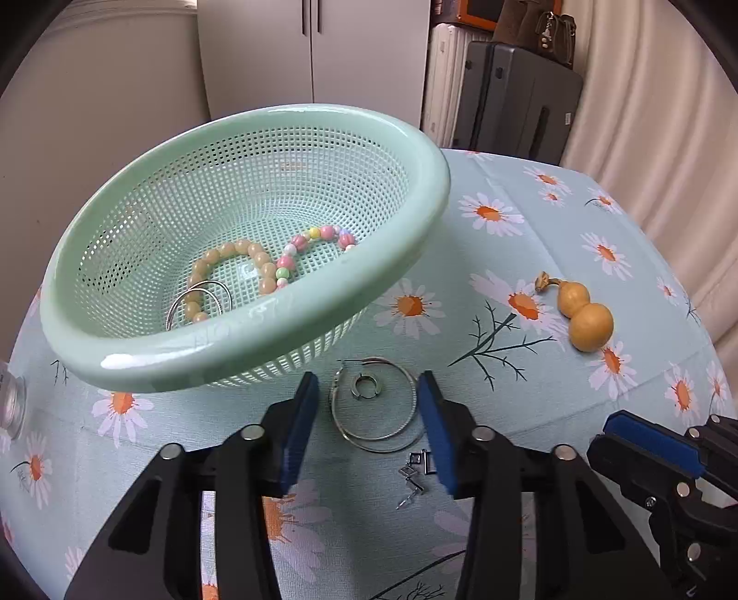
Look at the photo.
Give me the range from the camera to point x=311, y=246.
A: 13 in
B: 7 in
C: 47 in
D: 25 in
B
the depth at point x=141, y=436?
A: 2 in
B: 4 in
B
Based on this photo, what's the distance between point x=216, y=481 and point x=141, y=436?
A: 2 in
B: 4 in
B
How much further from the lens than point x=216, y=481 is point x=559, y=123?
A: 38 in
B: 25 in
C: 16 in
B
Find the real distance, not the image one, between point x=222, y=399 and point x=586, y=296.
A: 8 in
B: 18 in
A
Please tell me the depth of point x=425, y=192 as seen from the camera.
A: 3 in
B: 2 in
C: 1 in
A
